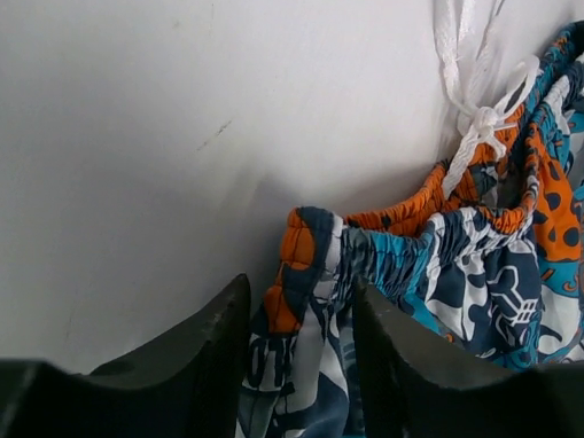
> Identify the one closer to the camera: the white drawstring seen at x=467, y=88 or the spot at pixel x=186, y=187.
The spot at pixel x=186, y=187.
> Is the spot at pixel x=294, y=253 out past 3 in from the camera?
Yes.
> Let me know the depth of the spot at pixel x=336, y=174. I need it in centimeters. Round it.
Its depth is about 18 cm.
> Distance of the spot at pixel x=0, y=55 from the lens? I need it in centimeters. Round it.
Close to 10 cm.
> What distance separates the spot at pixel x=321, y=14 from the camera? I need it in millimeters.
Its depth is about 161 mm.
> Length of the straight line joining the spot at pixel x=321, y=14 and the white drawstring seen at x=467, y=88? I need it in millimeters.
Around 102 mm, point to point.
